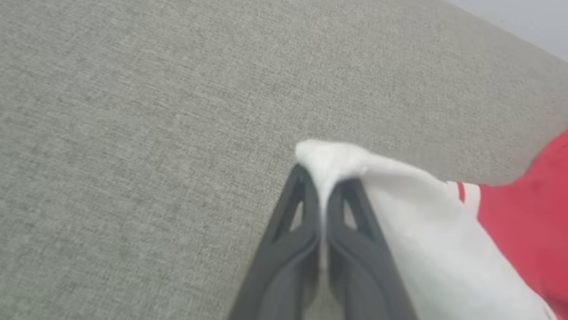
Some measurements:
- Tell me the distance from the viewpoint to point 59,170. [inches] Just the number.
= 7
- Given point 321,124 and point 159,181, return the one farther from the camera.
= point 321,124
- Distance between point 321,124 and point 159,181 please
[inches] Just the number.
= 3
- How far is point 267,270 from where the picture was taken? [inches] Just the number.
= 3
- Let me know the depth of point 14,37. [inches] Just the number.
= 8
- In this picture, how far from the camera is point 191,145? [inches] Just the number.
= 8
